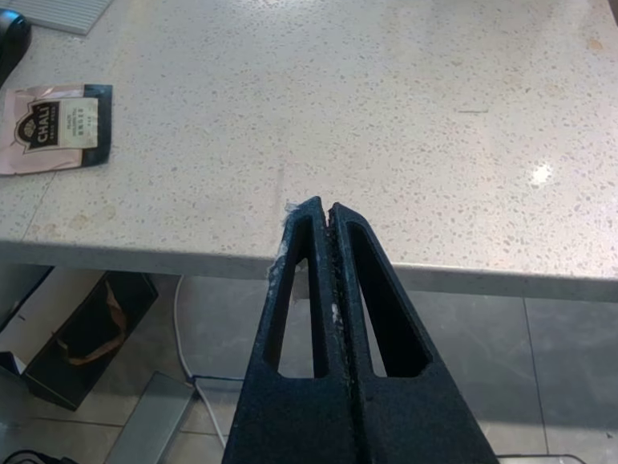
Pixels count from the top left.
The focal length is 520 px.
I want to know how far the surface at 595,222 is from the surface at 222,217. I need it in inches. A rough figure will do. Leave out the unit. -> 11
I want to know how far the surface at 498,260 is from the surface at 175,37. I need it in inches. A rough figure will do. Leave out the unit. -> 14
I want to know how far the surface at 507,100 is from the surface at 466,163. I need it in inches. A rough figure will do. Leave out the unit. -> 3
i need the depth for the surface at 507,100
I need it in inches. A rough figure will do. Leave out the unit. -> 19
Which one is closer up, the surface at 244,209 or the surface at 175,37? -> surface at 244,209
